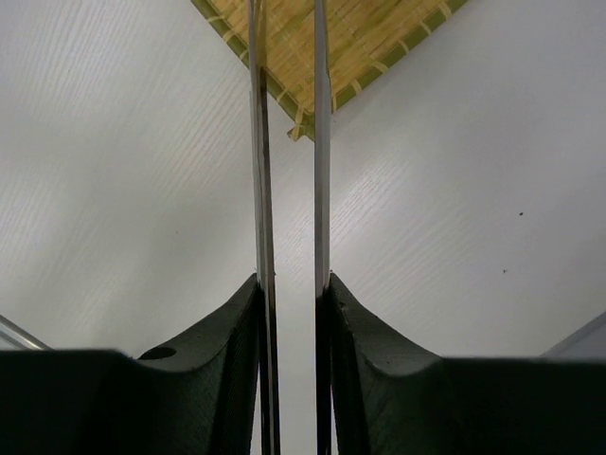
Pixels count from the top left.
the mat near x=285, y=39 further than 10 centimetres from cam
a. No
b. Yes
b.

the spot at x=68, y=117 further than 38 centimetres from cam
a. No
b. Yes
a.

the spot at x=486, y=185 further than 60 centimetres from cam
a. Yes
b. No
b.

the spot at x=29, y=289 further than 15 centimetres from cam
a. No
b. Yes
b.

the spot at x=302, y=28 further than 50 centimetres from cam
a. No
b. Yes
a.

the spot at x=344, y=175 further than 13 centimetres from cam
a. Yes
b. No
a.

